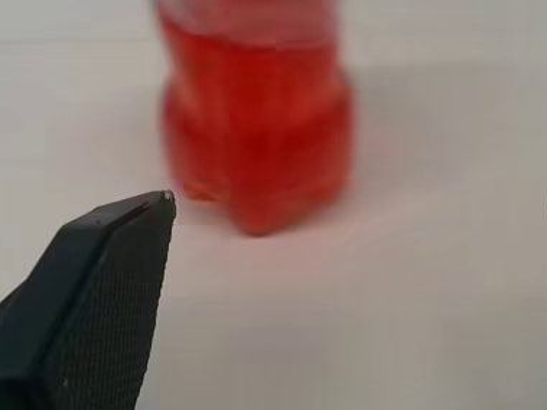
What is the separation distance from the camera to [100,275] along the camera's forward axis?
7.3 cm

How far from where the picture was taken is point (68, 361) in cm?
6.5

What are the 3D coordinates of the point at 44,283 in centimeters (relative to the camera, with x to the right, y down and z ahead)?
(-2.7, 0.9, 7.0)

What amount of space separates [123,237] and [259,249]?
10.2cm

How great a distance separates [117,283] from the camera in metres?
0.078

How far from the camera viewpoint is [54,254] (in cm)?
7.5

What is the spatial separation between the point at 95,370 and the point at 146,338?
0.018 m

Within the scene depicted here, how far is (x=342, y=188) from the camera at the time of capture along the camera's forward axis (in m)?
0.200

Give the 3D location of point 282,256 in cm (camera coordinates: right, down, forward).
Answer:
(0.3, 1.6, 17.8)

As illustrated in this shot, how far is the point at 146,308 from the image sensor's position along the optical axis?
0.089m

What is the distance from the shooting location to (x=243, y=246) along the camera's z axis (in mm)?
182

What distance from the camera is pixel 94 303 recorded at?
7.1 centimetres

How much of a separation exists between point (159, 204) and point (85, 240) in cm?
2.4

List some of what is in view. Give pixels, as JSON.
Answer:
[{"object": "bottle", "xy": [251, 84]}]
